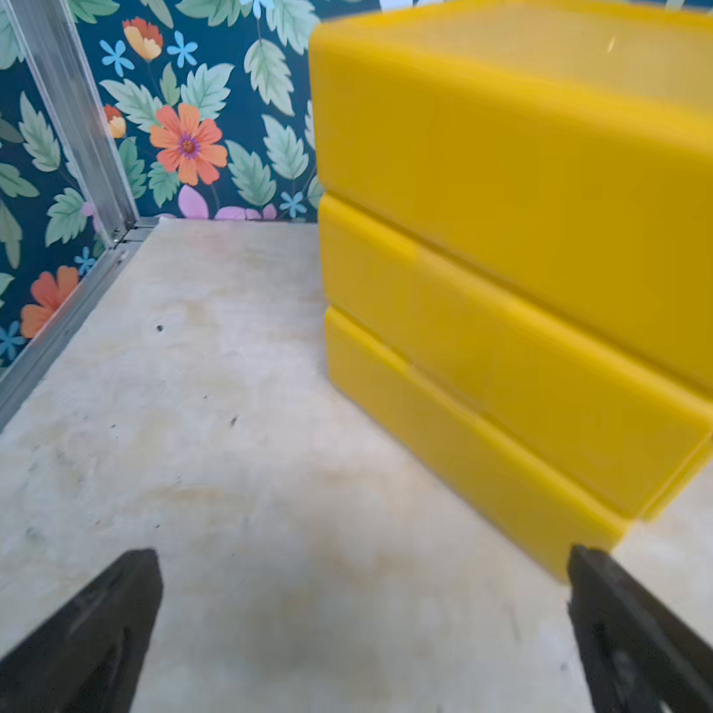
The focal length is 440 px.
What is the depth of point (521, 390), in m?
0.203
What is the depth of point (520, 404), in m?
0.207
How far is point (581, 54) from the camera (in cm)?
17.2
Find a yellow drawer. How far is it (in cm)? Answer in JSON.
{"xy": [612, 422], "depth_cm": 17.4}
